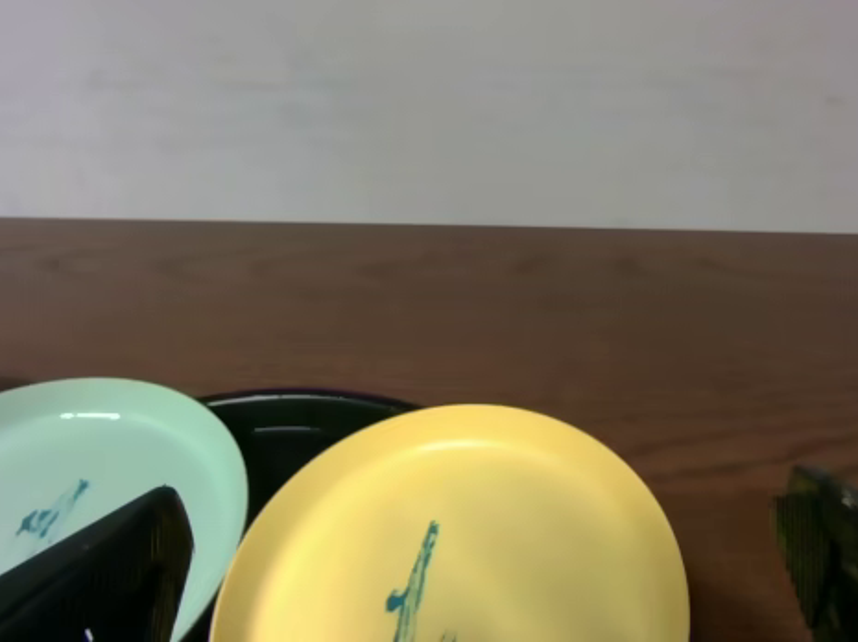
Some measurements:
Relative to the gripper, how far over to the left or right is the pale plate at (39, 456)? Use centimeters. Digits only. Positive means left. 21.5
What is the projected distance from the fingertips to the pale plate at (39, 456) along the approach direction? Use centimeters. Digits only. 16.6
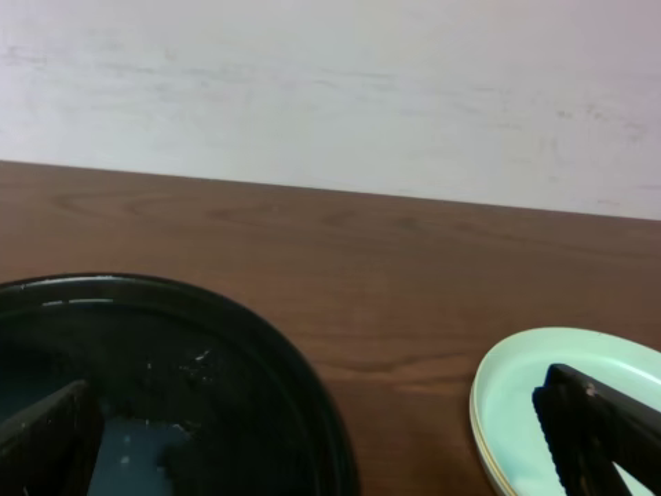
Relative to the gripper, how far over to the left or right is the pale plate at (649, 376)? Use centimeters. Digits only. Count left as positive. -24.2
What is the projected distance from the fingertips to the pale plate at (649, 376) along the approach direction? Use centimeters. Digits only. 17.7
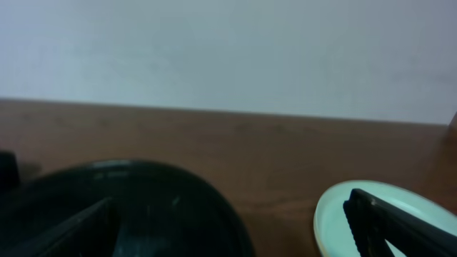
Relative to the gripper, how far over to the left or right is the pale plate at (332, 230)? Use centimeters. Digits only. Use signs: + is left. -13.1
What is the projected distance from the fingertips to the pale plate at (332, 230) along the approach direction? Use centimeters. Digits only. 13.7
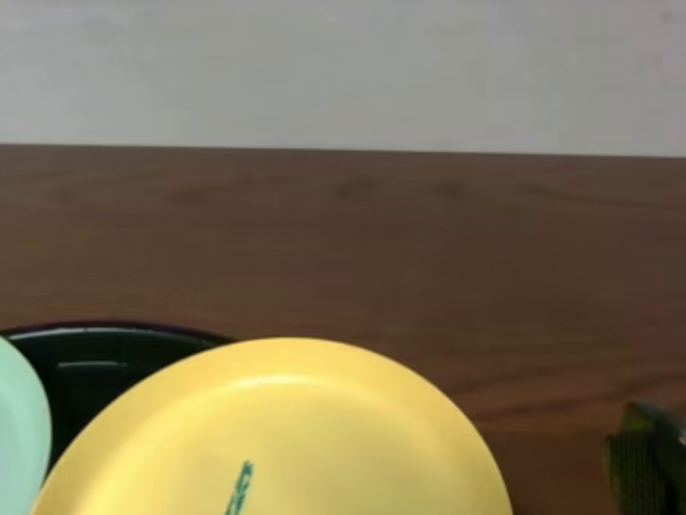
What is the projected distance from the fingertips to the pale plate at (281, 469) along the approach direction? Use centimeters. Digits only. 13.1
